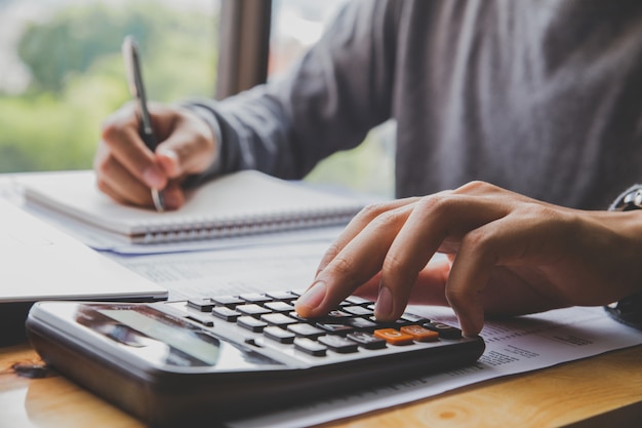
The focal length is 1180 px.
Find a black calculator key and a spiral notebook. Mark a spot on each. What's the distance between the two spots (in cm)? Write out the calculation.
Black calculator key: at (338, 344), depth: about 48.1 cm
Spiral notebook: at (198, 210), depth: about 75.4 cm
Offset across the image: about 10.2 cm
Depth offset = 75.4 - 48.1 = 27.3 cm
Straight-line distance = sqrt(offset across the image^2 + depth offset^2) = sqrt(10.2^2 + 27.3^2) = 29.1 cm
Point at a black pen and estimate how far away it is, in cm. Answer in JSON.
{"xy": [143, 104], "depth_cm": 79.5}
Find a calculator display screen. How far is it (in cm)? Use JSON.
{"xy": [166, 338], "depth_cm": 47.5}
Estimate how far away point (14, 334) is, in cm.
52.4
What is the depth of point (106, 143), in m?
0.78
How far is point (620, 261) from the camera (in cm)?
58.2
